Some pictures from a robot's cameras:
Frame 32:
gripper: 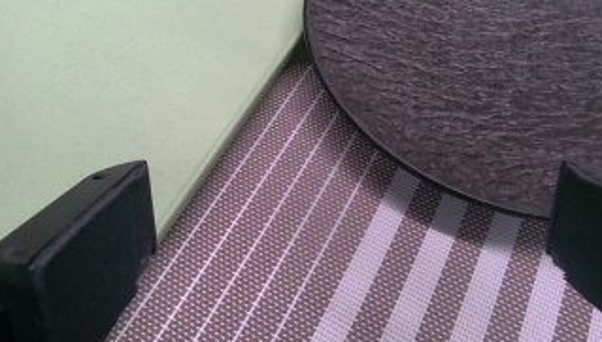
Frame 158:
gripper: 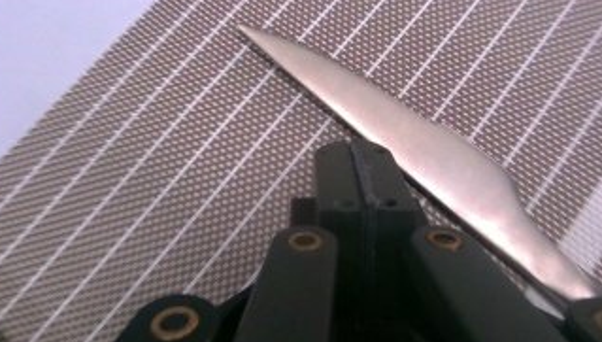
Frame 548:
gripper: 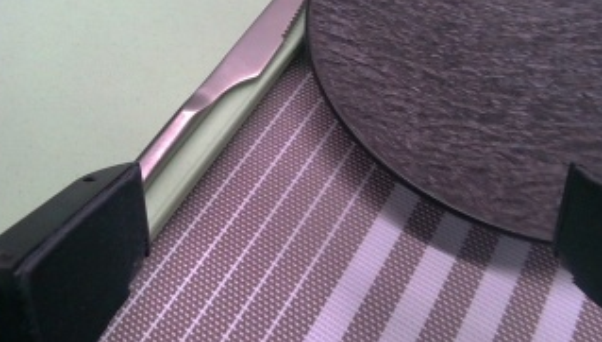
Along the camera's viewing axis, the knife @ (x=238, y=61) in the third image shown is 0.202 metres out.
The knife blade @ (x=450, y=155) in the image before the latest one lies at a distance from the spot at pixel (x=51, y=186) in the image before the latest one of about 0.126 metres.
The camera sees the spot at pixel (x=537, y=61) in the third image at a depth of 0.184 metres.
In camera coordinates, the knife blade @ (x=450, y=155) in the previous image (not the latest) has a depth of 0.125 metres.
